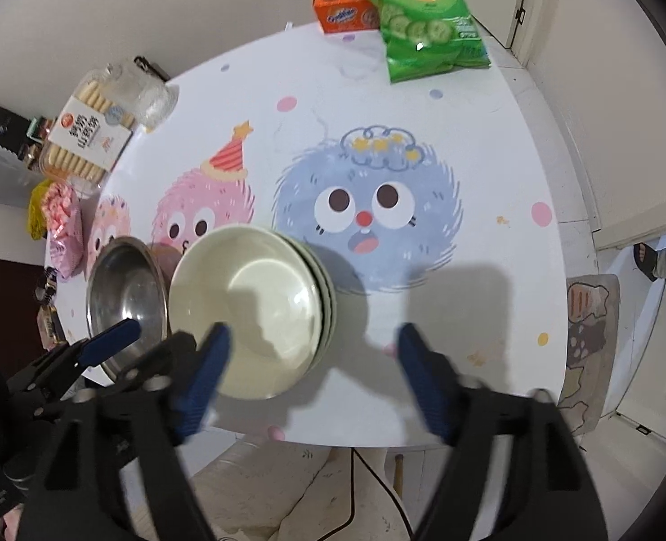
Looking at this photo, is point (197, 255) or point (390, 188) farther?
point (390, 188)

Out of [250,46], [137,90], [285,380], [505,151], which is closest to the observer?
[285,380]

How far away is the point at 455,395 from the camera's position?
72mm

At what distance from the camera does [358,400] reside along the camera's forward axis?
23.6 centimetres

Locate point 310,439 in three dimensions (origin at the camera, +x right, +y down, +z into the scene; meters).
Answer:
(-0.020, 0.171, 0.242)

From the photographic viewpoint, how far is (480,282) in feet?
0.726

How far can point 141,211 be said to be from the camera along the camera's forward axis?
12.70 inches

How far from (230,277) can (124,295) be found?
226mm

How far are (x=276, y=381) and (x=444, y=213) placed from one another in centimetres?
19.7

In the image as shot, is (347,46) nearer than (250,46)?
Yes

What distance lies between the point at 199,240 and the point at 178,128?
0.277m

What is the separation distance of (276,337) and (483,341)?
179 mm

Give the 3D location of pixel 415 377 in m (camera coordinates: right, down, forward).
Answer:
(0.030, 0.038, 0.090)

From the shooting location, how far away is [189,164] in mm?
308

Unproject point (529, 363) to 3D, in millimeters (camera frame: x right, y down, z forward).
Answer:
(186, 90, 202)

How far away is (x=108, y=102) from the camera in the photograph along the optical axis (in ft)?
0.934

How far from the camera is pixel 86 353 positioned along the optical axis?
126mm

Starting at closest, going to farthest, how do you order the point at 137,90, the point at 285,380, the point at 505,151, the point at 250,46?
1. the point at 285,380
2. the point at 505,151
3. the point at 137,90
4. the point at 250,46

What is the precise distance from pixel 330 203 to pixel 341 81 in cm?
15.8

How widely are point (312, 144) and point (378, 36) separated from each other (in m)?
0.194

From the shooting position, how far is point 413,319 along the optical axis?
232 millimetres

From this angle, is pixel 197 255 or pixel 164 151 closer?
pixel 197 255

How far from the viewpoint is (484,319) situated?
218 millimetres
